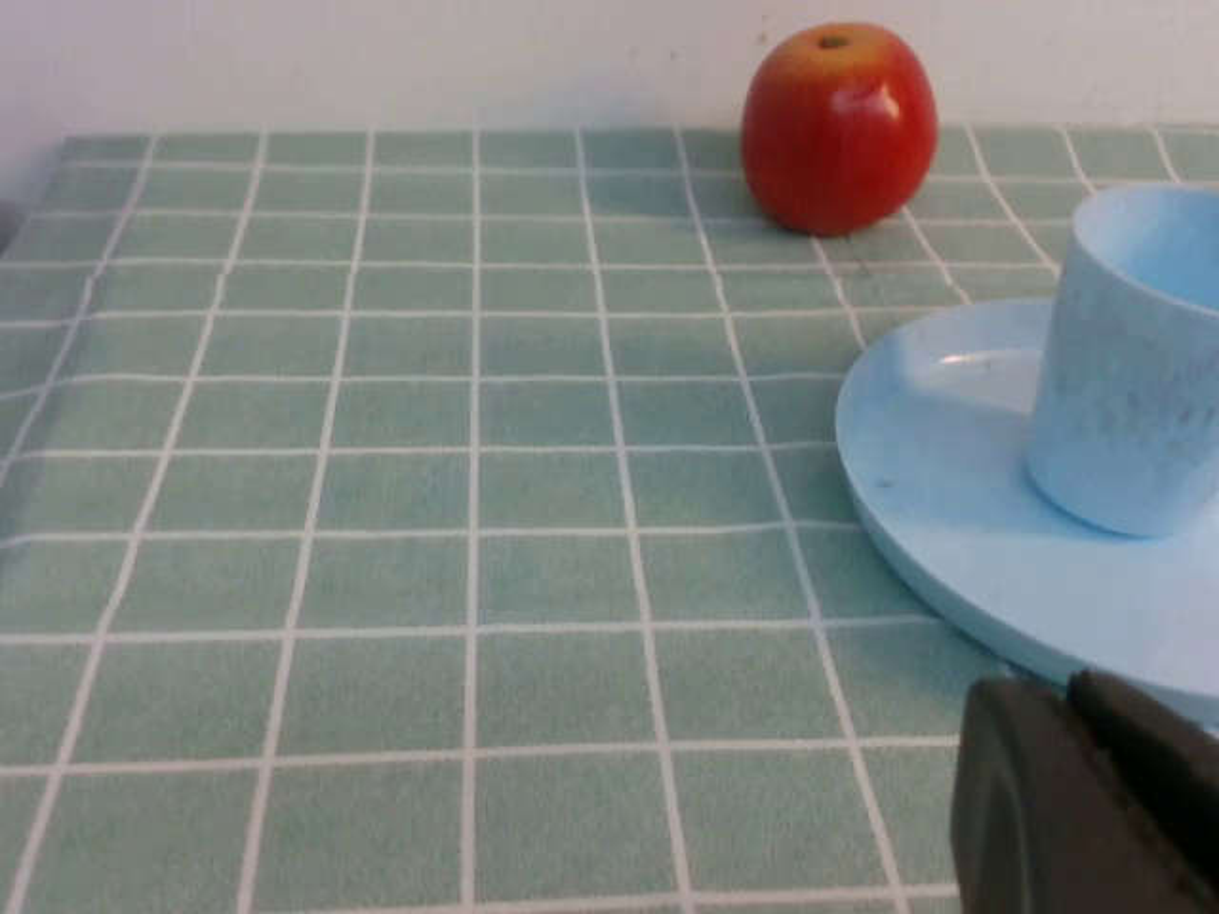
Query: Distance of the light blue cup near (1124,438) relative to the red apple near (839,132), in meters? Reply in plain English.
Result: The vector from the red apple near (839,132) to the light blue cup near (1124,438) has a length of 0.197 meters.
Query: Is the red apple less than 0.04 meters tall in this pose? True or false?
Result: false
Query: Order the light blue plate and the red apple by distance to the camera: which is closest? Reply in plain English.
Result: Depth-wise, of the light blue plate and the red apple, the nearer is the light blue plate.
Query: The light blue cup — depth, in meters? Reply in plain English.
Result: The light blue cup lies at roughly 0.336 meters from the camera.
